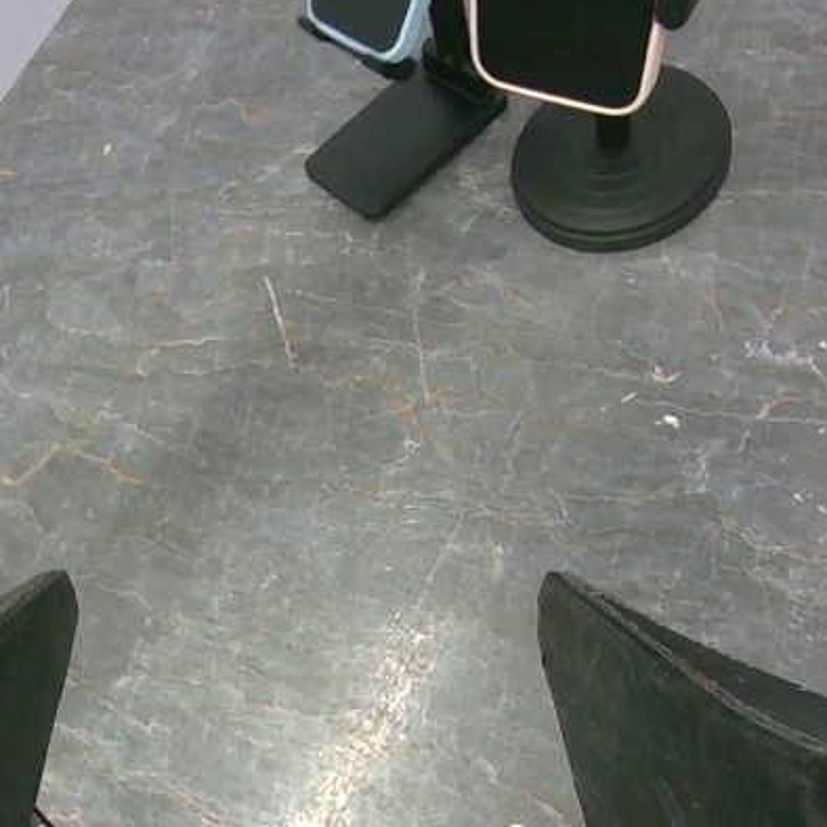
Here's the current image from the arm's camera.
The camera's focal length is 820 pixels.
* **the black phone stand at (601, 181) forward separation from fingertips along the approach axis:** 31.5 centimetres
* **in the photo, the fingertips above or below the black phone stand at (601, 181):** below
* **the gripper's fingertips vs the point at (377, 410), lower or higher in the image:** lower
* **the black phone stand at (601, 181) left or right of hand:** right
